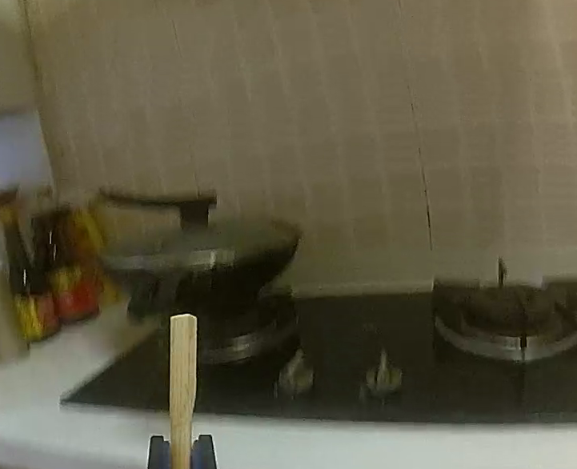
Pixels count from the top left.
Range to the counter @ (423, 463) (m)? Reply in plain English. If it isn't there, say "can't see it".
Depth: 0.379m.

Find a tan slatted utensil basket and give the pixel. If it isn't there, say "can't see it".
can't see it

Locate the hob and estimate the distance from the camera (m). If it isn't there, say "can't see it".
(383, 367), 0.498m

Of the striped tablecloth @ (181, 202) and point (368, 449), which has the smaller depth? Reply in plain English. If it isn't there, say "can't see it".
can't see it

